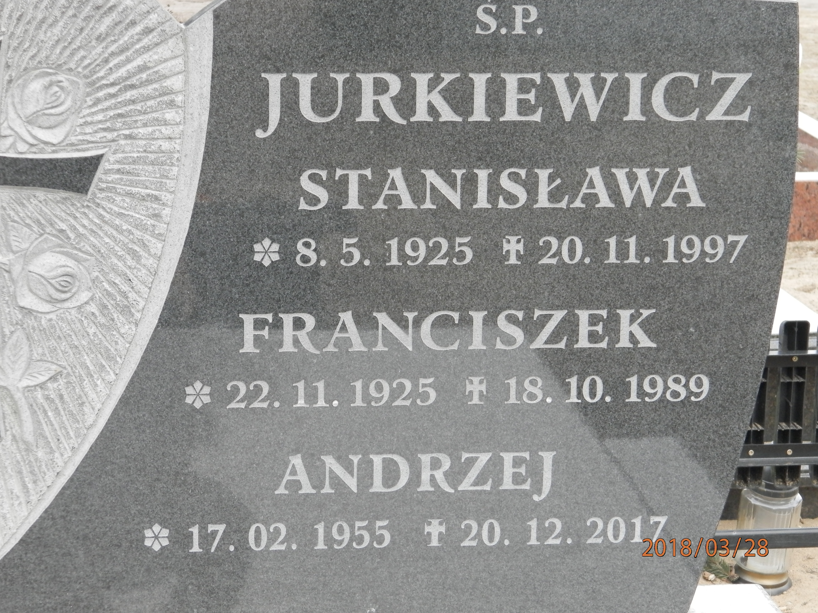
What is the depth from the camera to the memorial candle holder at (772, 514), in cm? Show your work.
Edges: (774, 468), (758, 584)
Actual size across the view ≈ 18.3 cm
Size in the image = √((774 - 758)² + (584 - 468)²) = 117 px
Focal length ≈ 2510 px
Depth = focal length · actual size / size in the image = 2510 · 18.3 / 117 = 392.6 cm
